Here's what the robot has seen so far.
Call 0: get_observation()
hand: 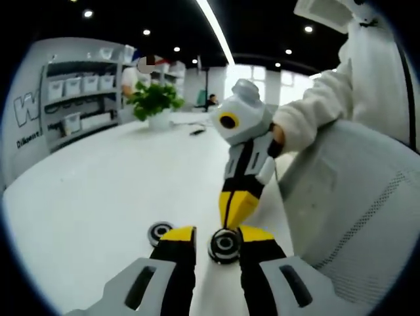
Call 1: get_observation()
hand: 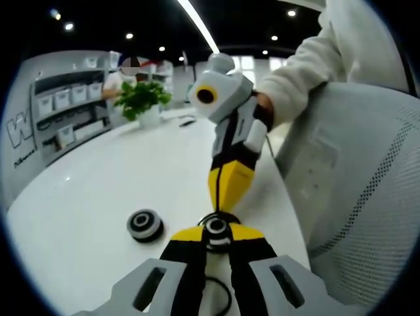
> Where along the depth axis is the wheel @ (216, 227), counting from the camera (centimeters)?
About 12.7 cm
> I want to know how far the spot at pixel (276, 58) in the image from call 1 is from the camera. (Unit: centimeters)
About 377.3 cm
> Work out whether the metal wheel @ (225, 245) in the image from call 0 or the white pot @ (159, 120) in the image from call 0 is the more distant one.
The white pot
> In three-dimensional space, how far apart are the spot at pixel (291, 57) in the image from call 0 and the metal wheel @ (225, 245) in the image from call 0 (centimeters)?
About 508.3 cm
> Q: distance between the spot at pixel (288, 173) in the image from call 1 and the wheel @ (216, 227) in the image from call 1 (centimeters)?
About 19.5 cm
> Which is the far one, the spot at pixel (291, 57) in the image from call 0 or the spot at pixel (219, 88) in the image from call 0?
The spot at pixel (219, 88) in the image from call 0
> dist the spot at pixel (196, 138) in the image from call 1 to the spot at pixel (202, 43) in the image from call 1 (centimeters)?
About 472.8 cm
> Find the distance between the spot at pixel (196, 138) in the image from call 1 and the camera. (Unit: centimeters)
About 45.0 cm
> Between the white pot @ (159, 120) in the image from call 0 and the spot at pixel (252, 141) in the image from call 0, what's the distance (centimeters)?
About 71.6 cm
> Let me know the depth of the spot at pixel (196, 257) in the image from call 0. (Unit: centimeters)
About 14.2 cm
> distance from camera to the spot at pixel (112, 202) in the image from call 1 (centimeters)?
About 18.0 cm
